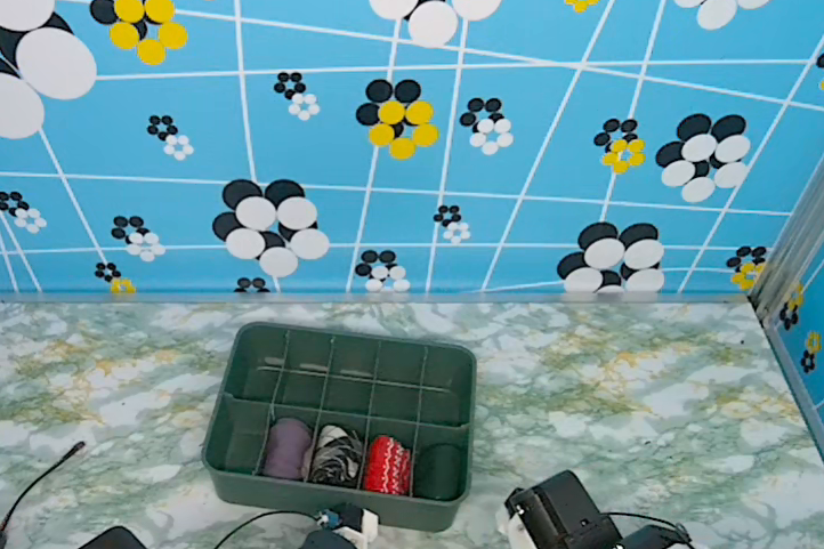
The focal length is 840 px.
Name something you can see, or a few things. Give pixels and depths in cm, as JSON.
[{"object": "green rolled sock", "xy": [437, 459], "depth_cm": 98.7}, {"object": "purple rolled sock", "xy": [289, 437], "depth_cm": 99.8}, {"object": "green compartment tray", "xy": [381, 419], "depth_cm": 100.8}, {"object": "black white rolled sock", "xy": [337, 453], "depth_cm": 97.8}, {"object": "black antenna cable", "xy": [77, 447], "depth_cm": 106.7}]
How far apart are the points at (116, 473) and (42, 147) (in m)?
0.43
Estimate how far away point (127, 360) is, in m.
1.16
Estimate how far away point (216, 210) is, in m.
1.16
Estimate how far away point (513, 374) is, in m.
1.14
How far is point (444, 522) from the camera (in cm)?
98.6
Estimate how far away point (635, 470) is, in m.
1.04
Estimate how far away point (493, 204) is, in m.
1.15
